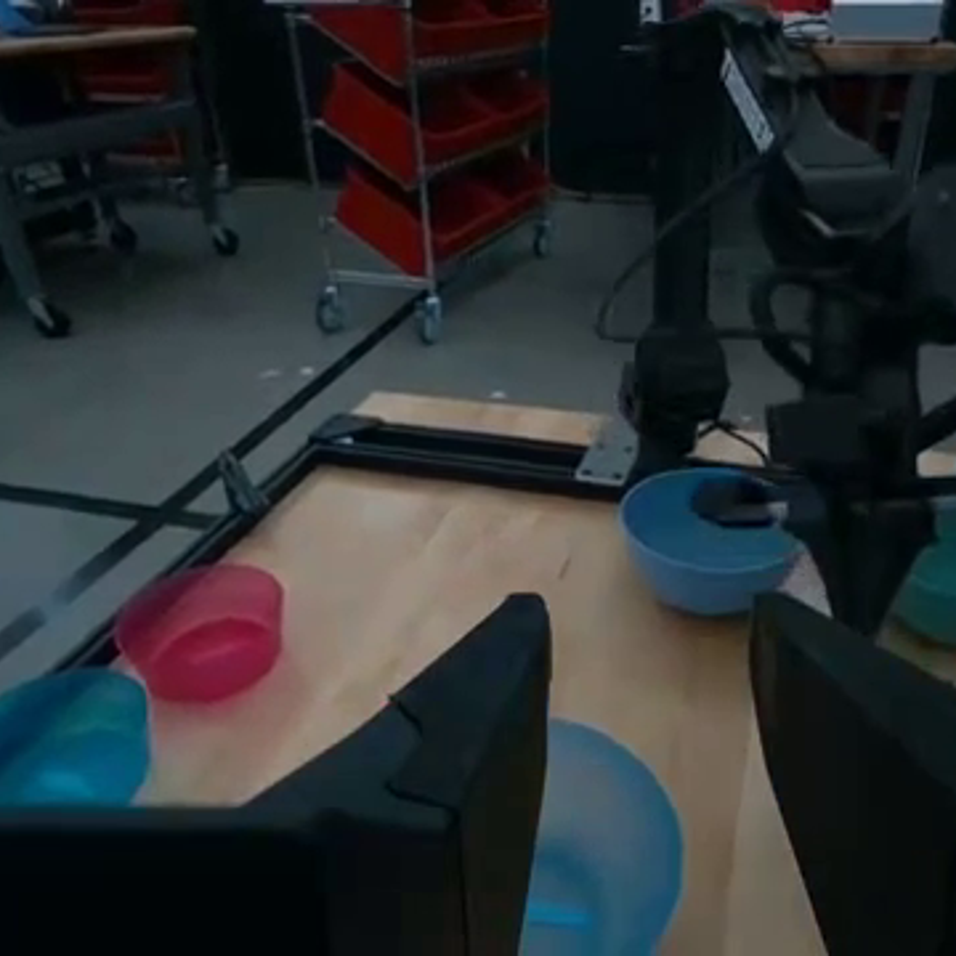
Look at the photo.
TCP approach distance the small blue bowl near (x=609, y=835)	0.296 m
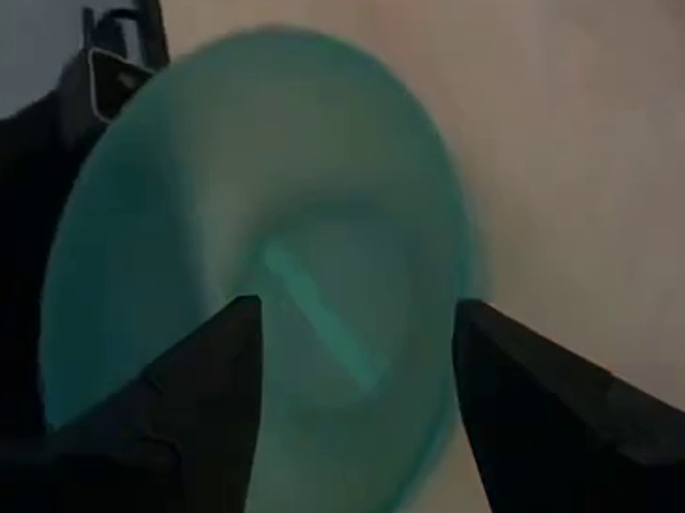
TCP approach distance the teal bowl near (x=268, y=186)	0.143 m
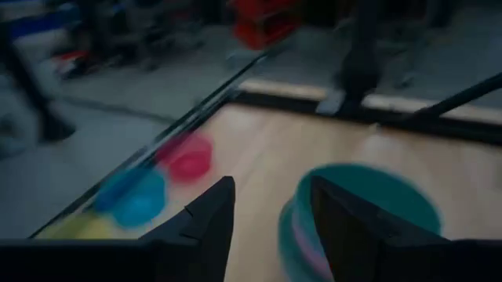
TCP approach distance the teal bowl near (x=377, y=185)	0.182 m
